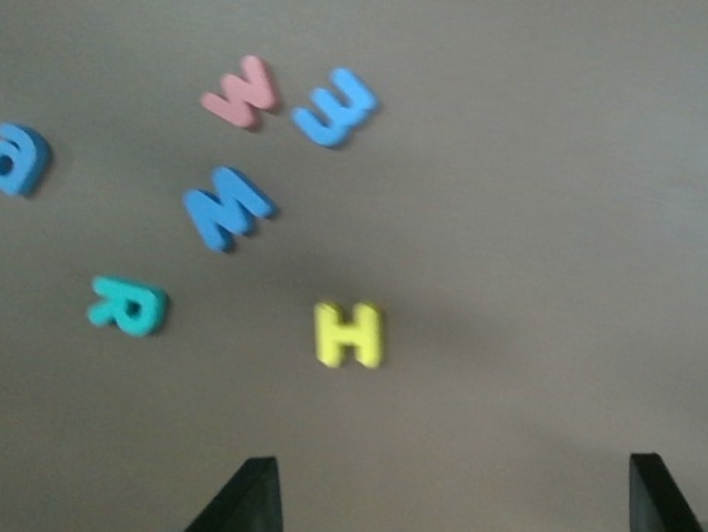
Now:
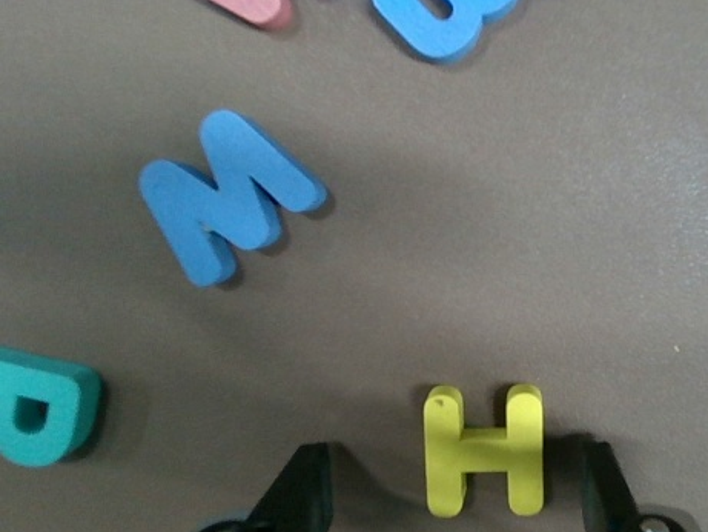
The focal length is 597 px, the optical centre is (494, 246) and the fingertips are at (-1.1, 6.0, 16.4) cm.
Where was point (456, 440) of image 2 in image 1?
[333, 327]
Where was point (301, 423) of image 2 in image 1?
[263, 319]
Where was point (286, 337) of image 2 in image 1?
[257, 277]
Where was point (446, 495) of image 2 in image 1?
[329, 356]
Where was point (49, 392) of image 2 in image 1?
[141, 299]
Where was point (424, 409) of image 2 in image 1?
[315, 312]
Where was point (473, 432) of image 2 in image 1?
[343, 325]
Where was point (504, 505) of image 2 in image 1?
[360, 362]
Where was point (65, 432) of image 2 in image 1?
[148, 319]
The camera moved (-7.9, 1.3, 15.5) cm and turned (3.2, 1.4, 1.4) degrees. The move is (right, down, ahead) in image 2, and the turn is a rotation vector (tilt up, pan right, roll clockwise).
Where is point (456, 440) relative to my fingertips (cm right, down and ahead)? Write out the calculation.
Same point in image 1: (333, 327)
Lens distortion: small
Corrected for the turn = (333, 327) rotated by (-3.2, -1.4, -1.4) degrees = (318, 366)
Disparity in x = 318 - 456 = -138 px
Pixels from centre = 318 - 494 = -176 px
Depth = (focal length * move right - pixels from centre * move ahead) / disparity = (597 * (-7.9) - (-176) * 15.5) / (-138) = (-4716.3 - (-2728)) / (-138) = -1988.3 / (-138) = 14.4 cm
Right of the camera = (x - centre x) * depth / focal length = (456 - 494) * 14.4 / 597 = -0.9 cm
Down from the camera = (y - centre y) * depth / focal length = (440 - 246) * 14.4 / 597 = 4.7 cm
Offset = (right, down, depth) - fingertips = (-0.9, 4.7, 14.4) - (-1.1, 6.0, 16.4) = (0.2, -1.3, -2.0) cm
Would closing now pinch that exact spot? maybe
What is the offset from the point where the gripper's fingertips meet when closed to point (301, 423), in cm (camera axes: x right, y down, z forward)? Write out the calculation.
Same point in image 1: (263, 319)
Lens distortion: small
Corrected for the turn = (263, 319) rotated by (-3.2, -1.4, -1.4) degrees = (246, 360)
Disparity in y = 360 - 423 = -63 px
Pixels from centre = 360 - 246 = 114 px
Depth = (focal length * move down - pixels from centre * move ahead) / disparity = (597 * 1.3 - 114 * 15.5) / (-63) = (776.1 - 1767) / (-63) = -990.9 / (-63) = 15.7 cm
Right of the camera = (x - centre x) * depth / focal length = (301 - 494) * 15.7 / 597 = -5.1 cm
Down from the camera = (y - centre y) * depth / focal length = (423 - 246) * 15.7 / 597 = 4.7 cm
Offset = (right, down, depth) - fingertips = (-5.1, 4.7, 15.7) - (-1.1, 6.0, 16.4) = (-4.0, -1.3, -0.7) cm
Would closing now pinch that exact spot? maybe
